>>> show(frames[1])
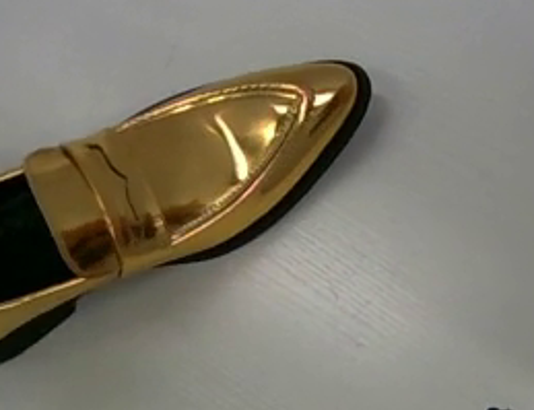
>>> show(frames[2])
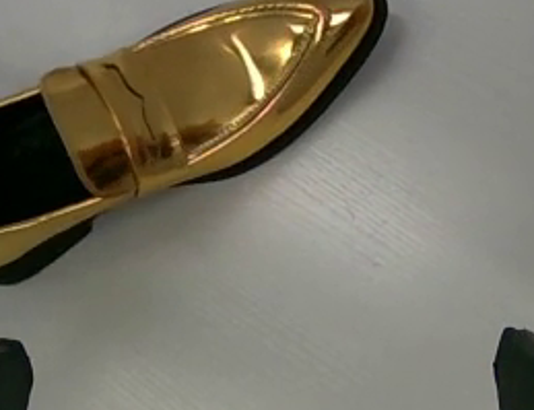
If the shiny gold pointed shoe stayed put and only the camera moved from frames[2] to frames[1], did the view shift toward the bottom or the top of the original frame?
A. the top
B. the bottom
A. the top
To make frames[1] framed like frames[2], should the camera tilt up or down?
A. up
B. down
B. down
